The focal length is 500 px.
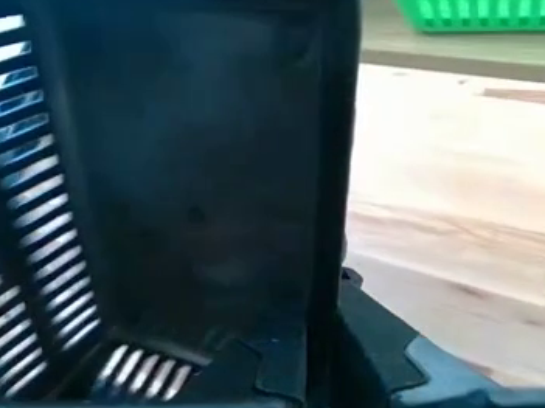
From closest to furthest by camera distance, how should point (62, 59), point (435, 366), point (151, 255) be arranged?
point (435, 366), point (62, 59), point (151, 255)

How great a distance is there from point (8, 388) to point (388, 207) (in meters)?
0.26

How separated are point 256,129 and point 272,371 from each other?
0.09 meters

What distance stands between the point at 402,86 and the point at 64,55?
29.2 cm

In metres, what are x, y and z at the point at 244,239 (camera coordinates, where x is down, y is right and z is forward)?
(0.011, -0.009, 0.157)

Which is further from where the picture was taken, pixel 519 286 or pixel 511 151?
pixel 511 151

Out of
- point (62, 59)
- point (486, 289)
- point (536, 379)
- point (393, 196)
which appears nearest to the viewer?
point (62, 59)

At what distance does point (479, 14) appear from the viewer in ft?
0.64

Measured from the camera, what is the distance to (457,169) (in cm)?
34.7

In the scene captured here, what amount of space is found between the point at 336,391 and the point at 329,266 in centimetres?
2.2

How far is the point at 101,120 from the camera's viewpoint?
15.3cm

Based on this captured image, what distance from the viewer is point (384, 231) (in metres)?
0.35

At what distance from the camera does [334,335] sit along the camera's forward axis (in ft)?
0.28

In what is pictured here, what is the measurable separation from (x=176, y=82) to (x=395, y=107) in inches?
10.70

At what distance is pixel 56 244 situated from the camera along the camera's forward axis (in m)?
0.16

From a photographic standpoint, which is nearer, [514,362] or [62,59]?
[62,59]

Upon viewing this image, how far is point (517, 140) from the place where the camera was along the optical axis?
34.0 centimetres

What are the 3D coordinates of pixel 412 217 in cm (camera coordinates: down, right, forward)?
(1.0, 9.5, 34.4)

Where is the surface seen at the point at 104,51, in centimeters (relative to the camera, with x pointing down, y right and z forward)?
(-4.3, -4.8, 14.2)

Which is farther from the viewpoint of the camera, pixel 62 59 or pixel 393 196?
pixel 393 196

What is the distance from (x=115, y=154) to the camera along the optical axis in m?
0.16

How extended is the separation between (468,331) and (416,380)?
0.883 feet

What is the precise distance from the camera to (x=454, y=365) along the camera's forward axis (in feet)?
0.22
